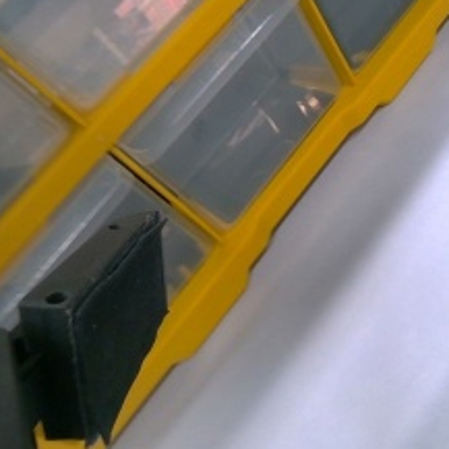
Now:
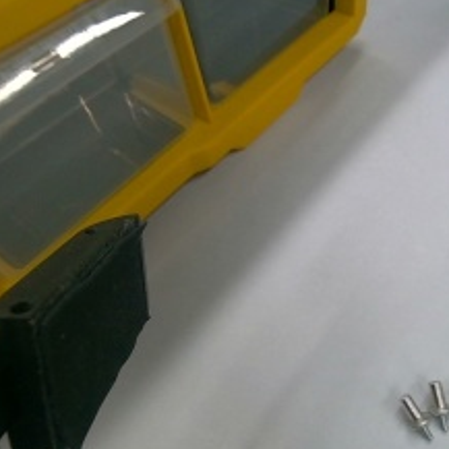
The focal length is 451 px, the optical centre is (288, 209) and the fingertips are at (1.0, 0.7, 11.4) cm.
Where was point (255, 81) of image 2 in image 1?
[388, 41]
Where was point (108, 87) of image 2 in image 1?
[273, 84]
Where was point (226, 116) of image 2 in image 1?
[367, 77]
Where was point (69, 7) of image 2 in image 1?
[227, 18]
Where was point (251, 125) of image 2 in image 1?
[391, 79]
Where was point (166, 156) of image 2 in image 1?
[323, 120]
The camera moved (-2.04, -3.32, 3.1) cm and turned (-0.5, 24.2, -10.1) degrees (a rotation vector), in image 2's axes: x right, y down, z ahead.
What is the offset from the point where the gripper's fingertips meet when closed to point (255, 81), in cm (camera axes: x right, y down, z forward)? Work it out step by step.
In image 1: (388, 41)
Lens distortion: small
With the camera's turn undone = (388, 41) rotated by (0.5, -24.2, 10.1) degrees = (224, 42)
Shift in y = 42 - 81 = -39 px
Pixels from centre = 42 - 209 = -167 px
Depth = (focal length · move down - pixels from centre · move ahead) / shift = (451 · (-3.32) - (-167) · 3.1) / (-39) = (-1497.32 - (-517.7)) / (-39) = -979.62 / (-39) = 25.1 cm
Right of the camera = (x - centre x) · depth / focal length = (255 - 288) · 25.1 / 451 = -1.8 cm
Down from the camera = (y - centre y) · depth / focal length = (81 - 209) · 25.1 / 451 = -7.1 cm
Offset = (right, down, depth) - fingertips = (-1.8, -7.1, 25.1) - (1.0, 0.7, 11.4) = (-2.8, -7.8, 13.7) cm
Is that point where the fingertips would close? no
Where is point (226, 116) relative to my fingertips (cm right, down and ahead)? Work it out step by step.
In image 1: (367, 77)
Lens distortion: small
With the camera's turn undone = (367, 77) rotated by (0.5, -24.2, 10.1) degrees = (197, 71)
Shift in y = 71 - 116 = -45 px
Pixels from centre = 71 - 209 = -138 px
Depth = (focal length · move down - pixels from centre · move ahead) / shift = (451 · (-3.32) - (-138) · 3.1) / (-45) = (-1497.32 - (-427.8)) / (-45) = -1069.52 / (-45) = 23.8 cm
Right of the camera = (x - centre x) · depth / focal length = (226 - 288) · 23.8 / 451 = -3.3 cm
Down from the camera = (y - centre y) · depth / focal length = (116 - 209) · 23.8 / 451 = -4.9 cm
Offset = (right, down, depth) - fingertips = (-3.3, -4.9, 23.8) - (1.0, 0.7, 11.4) = (-4.3, -5.6, 12.4) cm
Is that point where the fingertips would close? no
